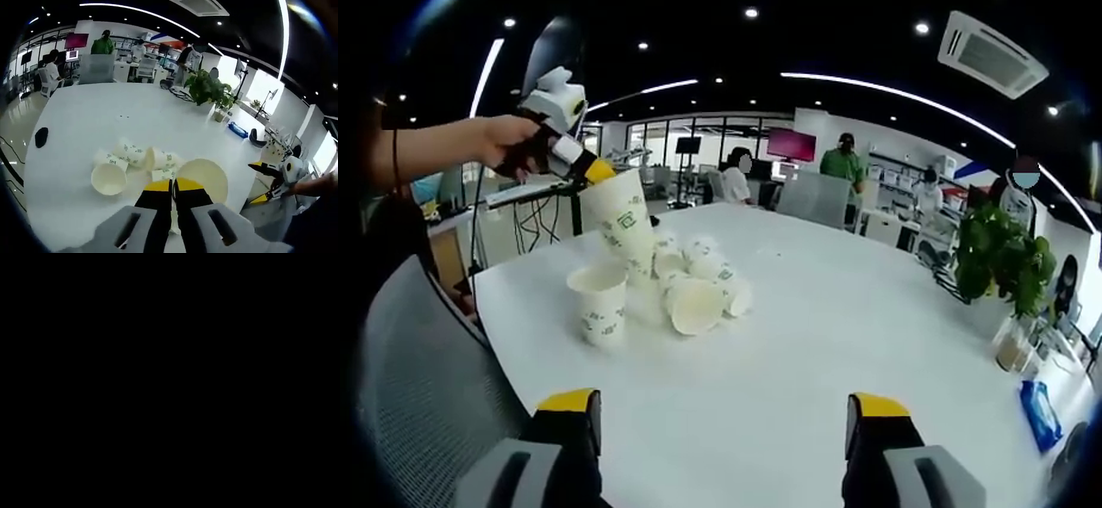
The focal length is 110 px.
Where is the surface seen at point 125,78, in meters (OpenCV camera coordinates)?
(-1.162, -1.214, 2.499)

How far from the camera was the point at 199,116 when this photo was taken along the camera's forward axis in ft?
2.500

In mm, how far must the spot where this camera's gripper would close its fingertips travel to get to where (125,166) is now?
166

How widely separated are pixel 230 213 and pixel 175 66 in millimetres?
6174

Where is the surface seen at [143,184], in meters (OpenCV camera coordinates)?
(-0.078, 0.157, 0.267)

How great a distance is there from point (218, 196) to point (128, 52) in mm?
5451

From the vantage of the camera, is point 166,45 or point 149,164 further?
point 166,45

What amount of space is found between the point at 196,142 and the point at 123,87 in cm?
71.7

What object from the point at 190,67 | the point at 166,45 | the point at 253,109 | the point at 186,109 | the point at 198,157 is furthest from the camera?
the point at 166,45

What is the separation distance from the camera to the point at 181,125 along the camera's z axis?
1.896 feet

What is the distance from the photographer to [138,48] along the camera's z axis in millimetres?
3147

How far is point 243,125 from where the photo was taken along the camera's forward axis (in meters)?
0.922

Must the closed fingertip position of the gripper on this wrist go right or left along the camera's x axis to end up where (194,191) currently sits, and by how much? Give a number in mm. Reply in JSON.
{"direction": "right", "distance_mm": 20}

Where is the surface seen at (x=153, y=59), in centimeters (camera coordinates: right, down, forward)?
(-48.1, -177.1, 256.8)

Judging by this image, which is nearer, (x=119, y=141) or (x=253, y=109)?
(x=119, y=141)

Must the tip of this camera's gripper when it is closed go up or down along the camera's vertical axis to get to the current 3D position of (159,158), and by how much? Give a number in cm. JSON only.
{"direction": "down", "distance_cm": 3.4}

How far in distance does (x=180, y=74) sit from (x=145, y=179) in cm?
153.8

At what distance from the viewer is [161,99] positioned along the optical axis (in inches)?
31.78

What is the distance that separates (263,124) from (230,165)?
9.929 feet

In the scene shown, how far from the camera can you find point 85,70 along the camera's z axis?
930 millimetres

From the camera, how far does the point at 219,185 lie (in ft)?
0.368

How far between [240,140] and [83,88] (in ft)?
3.987

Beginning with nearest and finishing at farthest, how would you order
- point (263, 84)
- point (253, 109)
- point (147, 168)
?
1. point (147, 168)
2. point (253, 109)
3. point (263, 84)

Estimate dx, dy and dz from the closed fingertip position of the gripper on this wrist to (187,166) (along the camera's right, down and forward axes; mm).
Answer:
(21, -2, 3)

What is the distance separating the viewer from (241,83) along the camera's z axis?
1.848m

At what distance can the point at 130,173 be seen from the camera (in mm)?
281

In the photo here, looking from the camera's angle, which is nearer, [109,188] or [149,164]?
[109,188]
